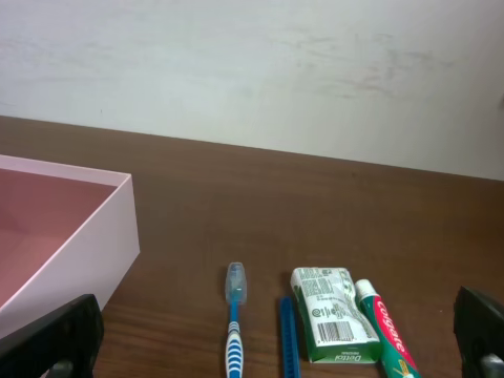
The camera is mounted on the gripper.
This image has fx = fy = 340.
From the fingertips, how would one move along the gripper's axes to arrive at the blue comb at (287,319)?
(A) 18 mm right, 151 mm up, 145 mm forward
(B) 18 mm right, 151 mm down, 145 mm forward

B

